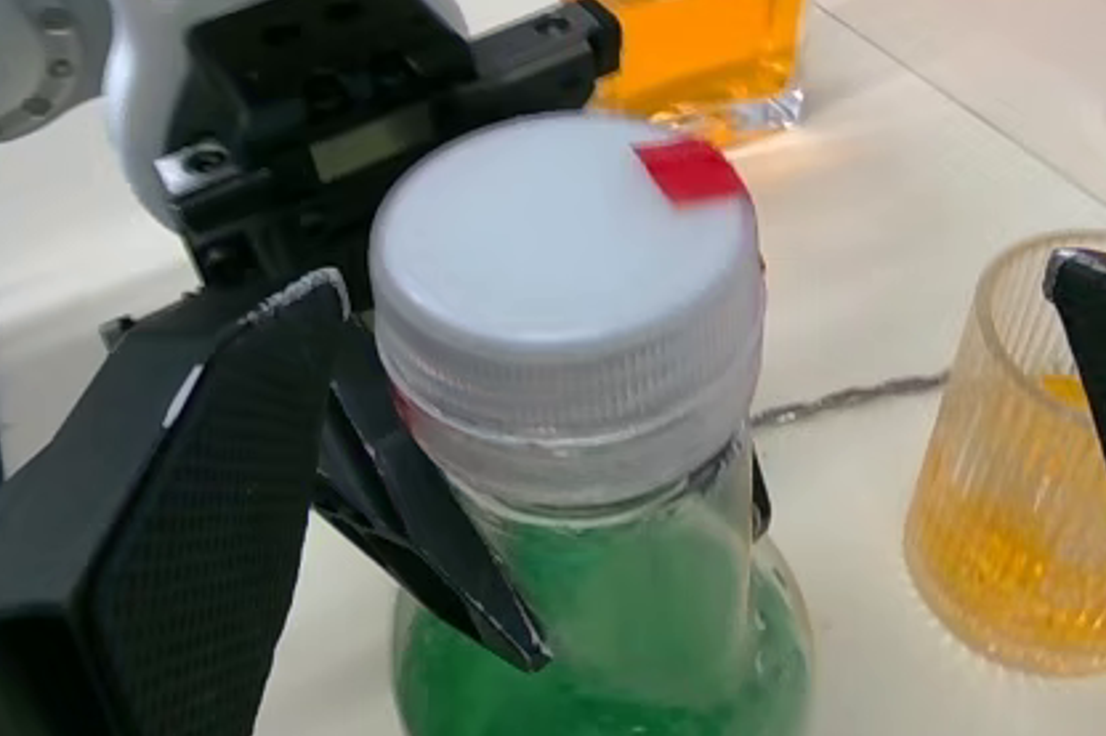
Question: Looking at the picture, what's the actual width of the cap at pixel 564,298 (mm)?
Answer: 33 millimetres

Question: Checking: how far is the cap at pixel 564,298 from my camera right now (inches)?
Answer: 3.2 inches

